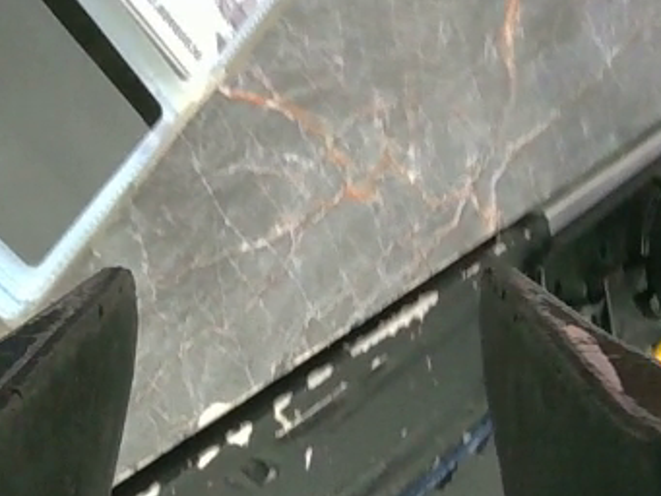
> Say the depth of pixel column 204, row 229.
23.4 cm
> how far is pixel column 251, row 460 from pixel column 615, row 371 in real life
17.0 cm
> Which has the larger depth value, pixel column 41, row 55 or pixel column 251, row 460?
Pixel column 251, row 460
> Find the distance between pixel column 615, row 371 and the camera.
9.7 cm
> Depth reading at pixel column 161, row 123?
20.8 cm
